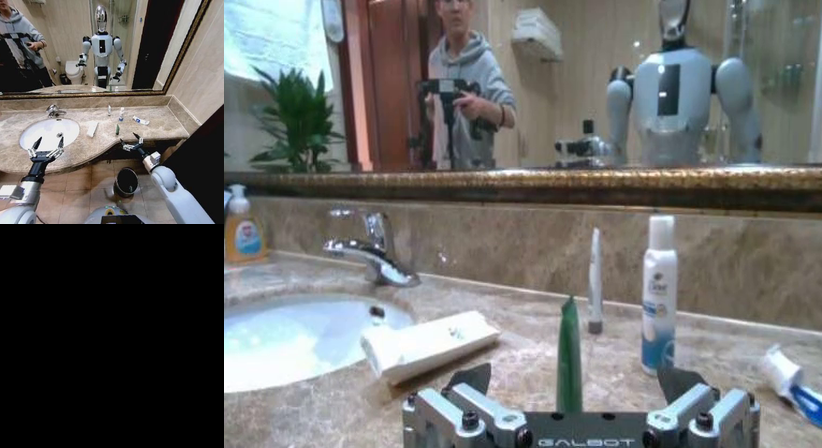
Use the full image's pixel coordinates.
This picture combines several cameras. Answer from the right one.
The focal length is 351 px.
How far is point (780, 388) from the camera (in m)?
0.356
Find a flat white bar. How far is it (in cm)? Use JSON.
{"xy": [430, 344], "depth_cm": 41.2}
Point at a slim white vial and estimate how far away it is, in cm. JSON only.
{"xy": [596, 282], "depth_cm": 50.2}
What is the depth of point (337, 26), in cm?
166.9
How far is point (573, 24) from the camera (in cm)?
306.2
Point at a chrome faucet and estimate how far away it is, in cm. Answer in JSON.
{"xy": [371, 246], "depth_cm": 70.5}
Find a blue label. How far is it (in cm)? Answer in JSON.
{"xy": [660, 292], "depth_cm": 39.3}
